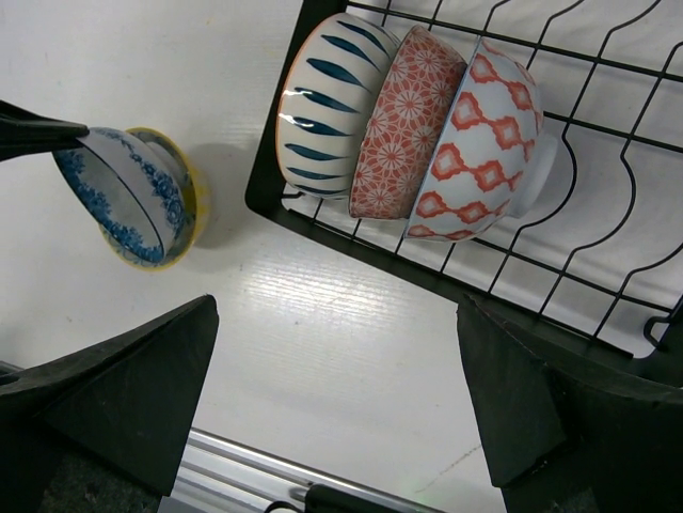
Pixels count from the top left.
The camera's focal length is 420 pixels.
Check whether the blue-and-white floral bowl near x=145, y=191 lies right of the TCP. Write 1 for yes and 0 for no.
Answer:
0
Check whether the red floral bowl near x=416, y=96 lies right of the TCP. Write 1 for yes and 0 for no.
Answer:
1
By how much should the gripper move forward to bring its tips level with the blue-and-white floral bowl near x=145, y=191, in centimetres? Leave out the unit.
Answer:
14.0
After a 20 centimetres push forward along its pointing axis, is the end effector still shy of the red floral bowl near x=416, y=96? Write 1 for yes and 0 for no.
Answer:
0
